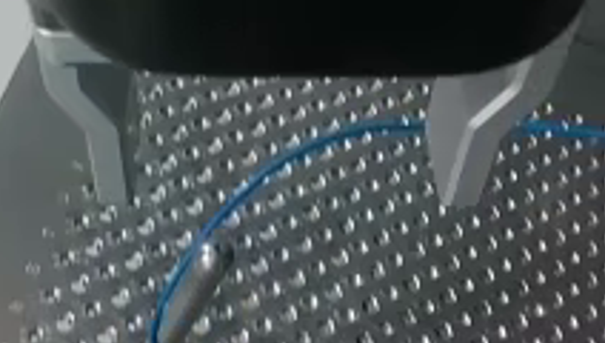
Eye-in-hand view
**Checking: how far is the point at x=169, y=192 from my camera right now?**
It's about 43.8 centimetres away.

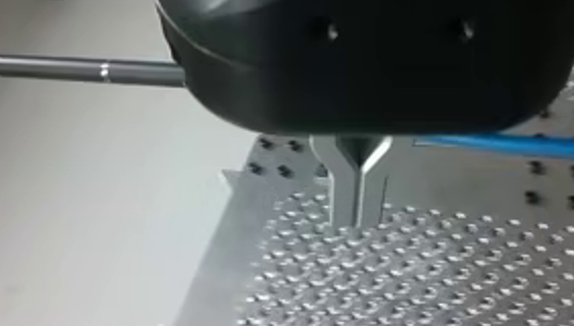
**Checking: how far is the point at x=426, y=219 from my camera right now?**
It's about 48.9 centimetres away.

